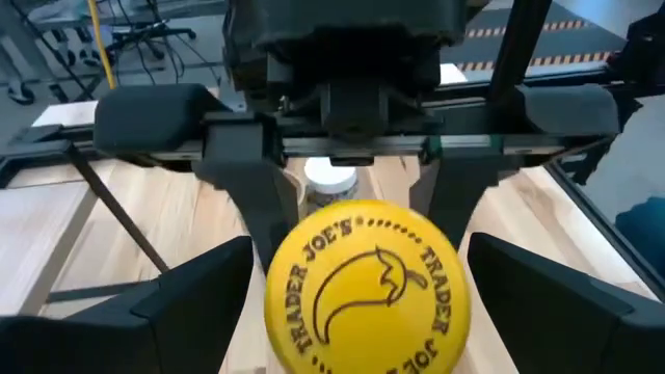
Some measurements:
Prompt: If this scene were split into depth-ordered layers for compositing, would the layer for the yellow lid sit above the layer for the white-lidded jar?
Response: Yes

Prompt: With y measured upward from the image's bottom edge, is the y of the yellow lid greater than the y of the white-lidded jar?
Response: No

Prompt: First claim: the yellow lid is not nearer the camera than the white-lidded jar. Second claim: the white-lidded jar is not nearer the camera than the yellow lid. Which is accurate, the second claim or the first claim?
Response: The second claim

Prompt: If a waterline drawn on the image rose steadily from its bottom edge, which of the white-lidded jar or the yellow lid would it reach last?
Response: The white-lidded jar

